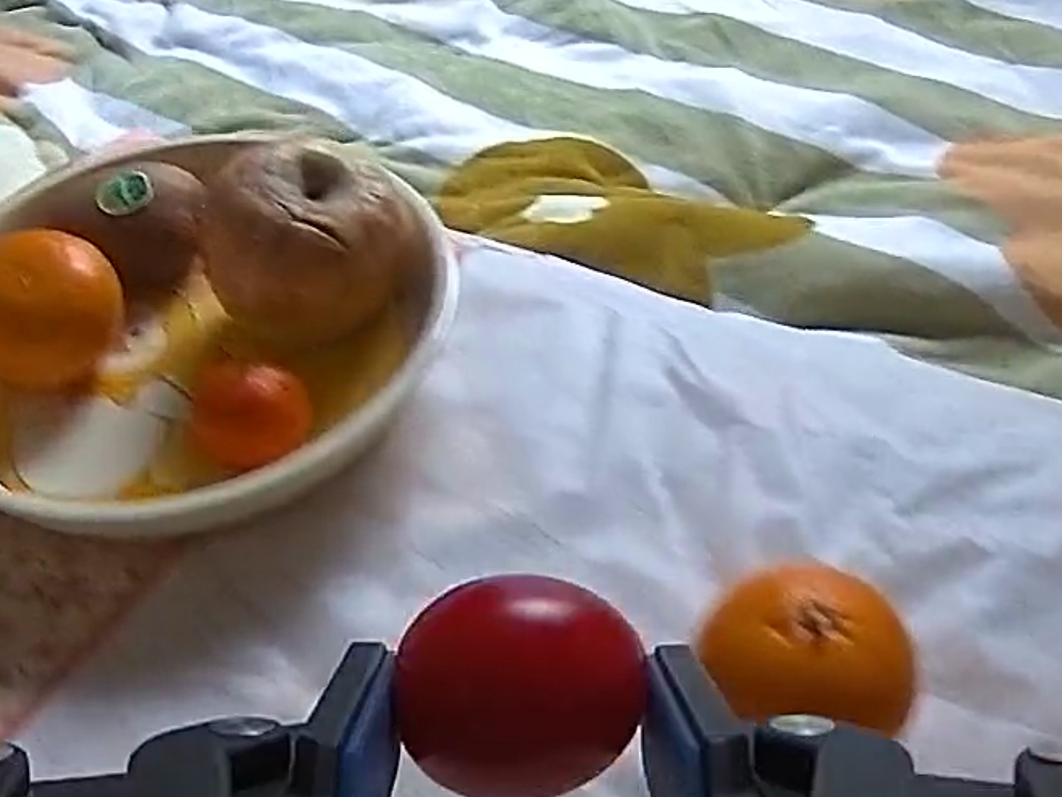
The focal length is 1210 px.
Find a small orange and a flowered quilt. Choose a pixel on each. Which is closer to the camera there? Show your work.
Small orange: pixel (250, 410), depth ≈ 36.3 cm
Flowered quilt: pixel (659, 12), depth ≈ 98.5 cm
Compare the depths: 36.3 < 98.5
Closer to the camera: small orange
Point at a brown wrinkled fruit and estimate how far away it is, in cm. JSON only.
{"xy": [315, 237], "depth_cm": 38.0}
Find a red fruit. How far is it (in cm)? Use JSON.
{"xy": [522, 689], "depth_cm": 13.2}
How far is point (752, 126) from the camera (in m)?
0.867
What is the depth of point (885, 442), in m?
0.390
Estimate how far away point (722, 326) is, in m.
0.440
